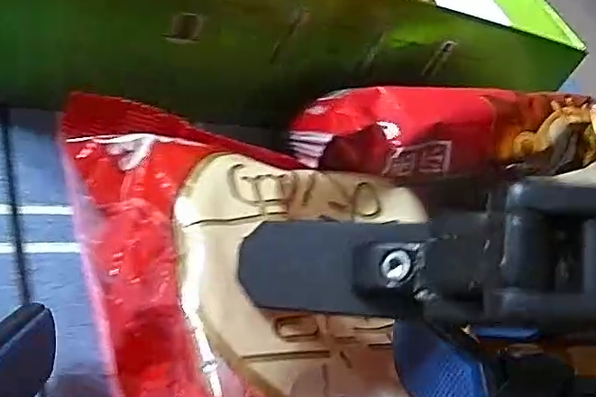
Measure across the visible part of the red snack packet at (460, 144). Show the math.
Physical size ~ 2.5 cm
Endpoints: (460, 88), (460, 175)
Apparent size = 175 - 88 = 87 px
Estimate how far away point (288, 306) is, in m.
0.128
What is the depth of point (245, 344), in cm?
13.2
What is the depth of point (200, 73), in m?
0.219
